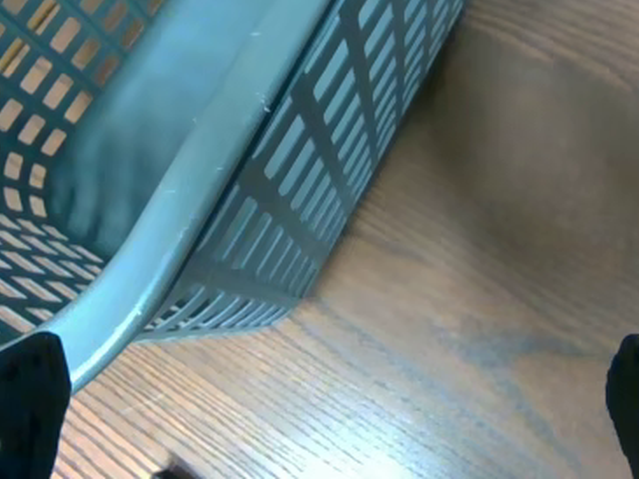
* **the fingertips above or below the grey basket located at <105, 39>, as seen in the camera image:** Below.
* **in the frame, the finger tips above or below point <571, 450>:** Above.
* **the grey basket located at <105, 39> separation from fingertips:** 41.2 cm.
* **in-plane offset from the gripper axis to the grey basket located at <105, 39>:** Left 17.8 cm and down 3.4 cm.
